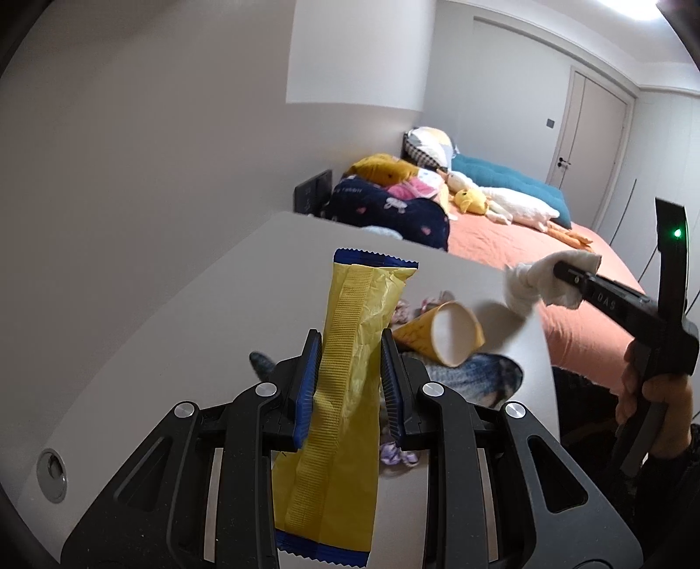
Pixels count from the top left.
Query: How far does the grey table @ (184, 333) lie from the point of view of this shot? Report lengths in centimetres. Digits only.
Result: 25.9
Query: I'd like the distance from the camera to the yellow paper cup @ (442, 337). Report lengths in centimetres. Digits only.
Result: 21.0
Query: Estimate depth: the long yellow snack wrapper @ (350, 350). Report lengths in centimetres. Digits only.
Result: 10.4
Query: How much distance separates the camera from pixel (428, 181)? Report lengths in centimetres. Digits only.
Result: 141.8
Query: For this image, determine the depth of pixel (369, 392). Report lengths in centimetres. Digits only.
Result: 9.9
